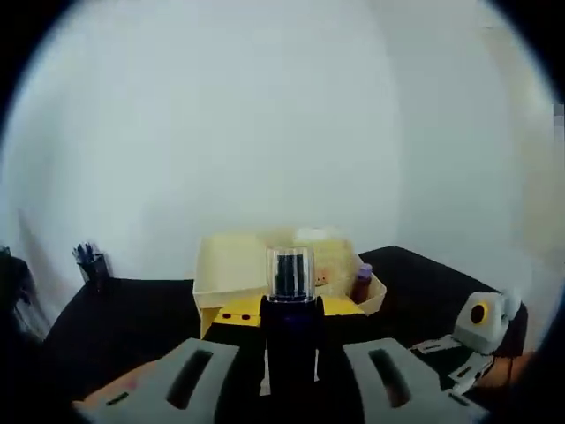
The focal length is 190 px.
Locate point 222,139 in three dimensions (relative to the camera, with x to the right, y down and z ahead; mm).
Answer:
(-155, -181, 417)

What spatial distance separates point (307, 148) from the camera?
49.8 centimetres

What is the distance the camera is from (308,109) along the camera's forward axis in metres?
0.476

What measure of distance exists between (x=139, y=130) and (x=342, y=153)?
0.586 meters

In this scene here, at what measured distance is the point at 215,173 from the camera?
0.429m

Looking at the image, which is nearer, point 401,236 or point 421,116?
point 421,116

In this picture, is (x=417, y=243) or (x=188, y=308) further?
(x=417, y=243)

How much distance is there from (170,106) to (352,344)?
21.12 inches

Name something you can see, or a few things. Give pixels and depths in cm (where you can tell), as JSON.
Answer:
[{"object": "pen holder", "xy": [92, 265]}, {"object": "plain white wall", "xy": [265, 132], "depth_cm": 45.0}, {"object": "cream organiser", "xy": [231, 270]}, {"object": "small purple bottle", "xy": [362, 281], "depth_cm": 33.5}, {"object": "dark cosmetic bottle", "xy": [290, 305], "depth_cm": 9.2}]

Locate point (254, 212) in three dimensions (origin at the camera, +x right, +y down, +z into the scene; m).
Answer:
(-0.081, -0.001, 0.482)

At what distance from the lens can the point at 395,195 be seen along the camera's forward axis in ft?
2.152

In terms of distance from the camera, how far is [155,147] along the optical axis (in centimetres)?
36.0

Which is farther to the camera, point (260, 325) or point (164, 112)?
point (164, 112)

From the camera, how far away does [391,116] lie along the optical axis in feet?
1.904

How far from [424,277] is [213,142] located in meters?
0.717

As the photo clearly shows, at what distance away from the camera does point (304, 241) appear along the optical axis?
0.347 metres

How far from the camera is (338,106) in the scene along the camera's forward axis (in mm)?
504

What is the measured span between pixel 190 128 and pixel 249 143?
6.24 inches
